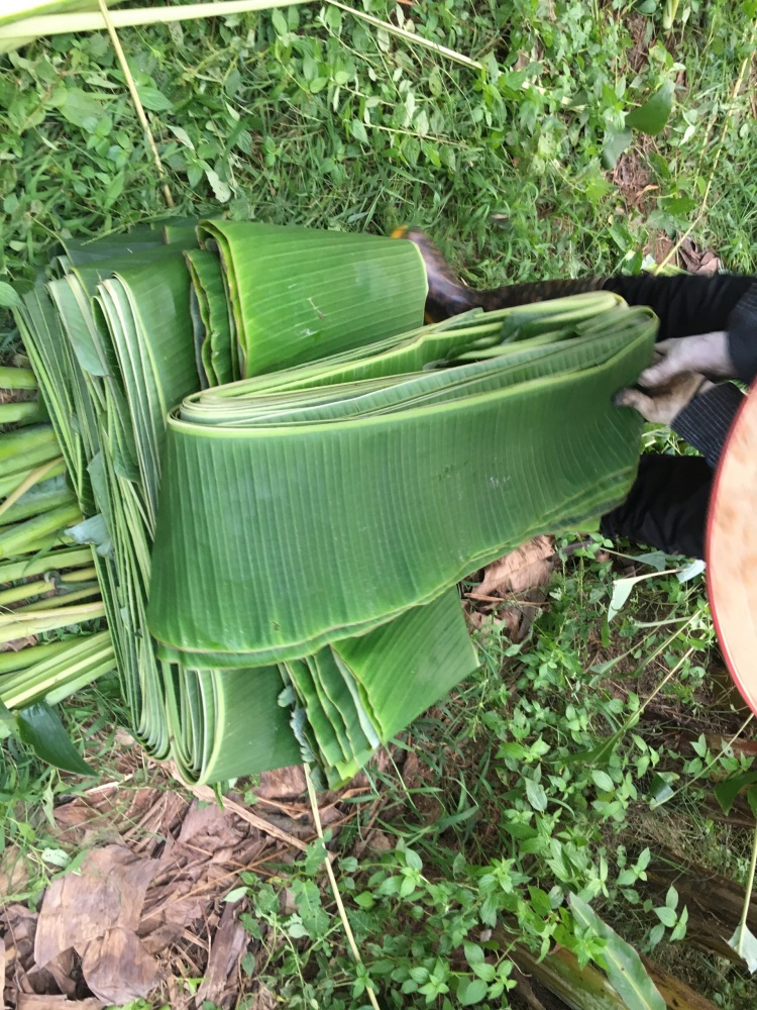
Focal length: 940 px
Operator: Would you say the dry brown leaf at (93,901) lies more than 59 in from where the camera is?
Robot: Nope.
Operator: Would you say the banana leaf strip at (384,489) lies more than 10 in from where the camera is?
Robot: Yep.
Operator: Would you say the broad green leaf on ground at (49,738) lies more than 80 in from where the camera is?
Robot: Nope.
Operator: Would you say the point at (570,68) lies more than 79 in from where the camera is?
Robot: Nope.
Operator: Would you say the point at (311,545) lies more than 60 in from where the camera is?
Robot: Nope.
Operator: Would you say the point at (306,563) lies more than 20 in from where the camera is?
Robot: Yep.
